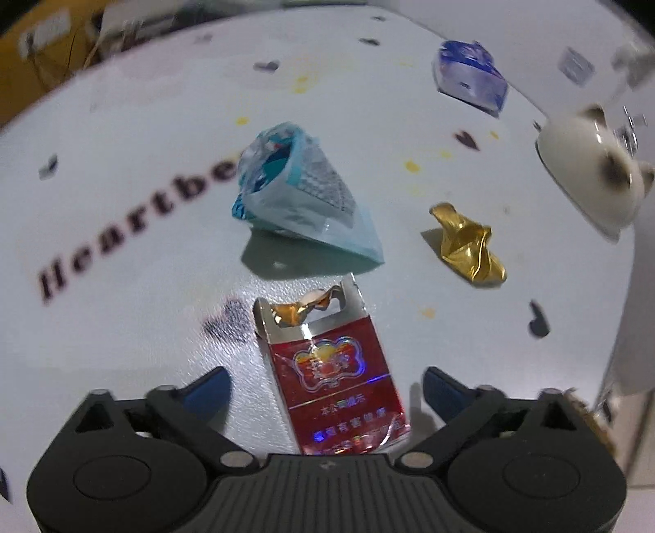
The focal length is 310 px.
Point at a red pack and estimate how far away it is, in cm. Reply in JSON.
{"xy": [335, 383], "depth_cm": 14.1}
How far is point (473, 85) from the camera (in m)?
0.277
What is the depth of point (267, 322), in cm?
14.8
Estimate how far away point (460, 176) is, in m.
0.243
